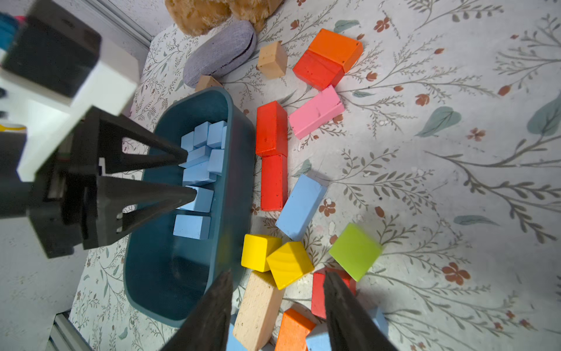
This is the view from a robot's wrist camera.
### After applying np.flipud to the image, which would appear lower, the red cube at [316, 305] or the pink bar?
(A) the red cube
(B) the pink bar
(B) the pink bar

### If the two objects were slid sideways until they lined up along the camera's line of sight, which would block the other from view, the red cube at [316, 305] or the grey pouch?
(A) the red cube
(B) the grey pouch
(A) the red cube

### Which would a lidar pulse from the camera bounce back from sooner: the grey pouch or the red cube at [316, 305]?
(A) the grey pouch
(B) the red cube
(B) the red cube

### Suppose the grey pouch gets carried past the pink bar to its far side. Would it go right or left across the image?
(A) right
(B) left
(A) right

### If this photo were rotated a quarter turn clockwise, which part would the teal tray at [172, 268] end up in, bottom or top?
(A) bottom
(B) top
(B) top

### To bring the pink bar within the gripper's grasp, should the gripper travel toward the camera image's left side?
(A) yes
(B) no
(B) no

